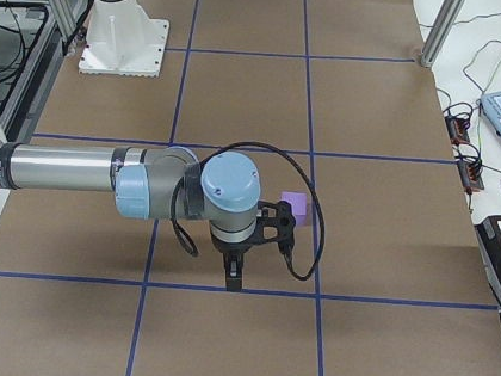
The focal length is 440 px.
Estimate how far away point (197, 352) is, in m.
0.934
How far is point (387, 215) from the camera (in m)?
1.125
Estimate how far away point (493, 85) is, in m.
1.529
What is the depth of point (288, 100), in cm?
134.6
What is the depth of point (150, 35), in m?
1.434
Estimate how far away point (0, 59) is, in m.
2.475
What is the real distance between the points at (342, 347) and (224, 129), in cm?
64.9
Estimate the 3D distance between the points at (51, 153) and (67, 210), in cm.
44.9
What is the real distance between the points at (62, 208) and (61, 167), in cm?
46.4
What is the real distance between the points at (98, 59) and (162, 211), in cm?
98.9
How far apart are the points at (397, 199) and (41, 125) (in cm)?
101.9
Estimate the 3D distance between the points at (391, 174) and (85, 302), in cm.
83.9
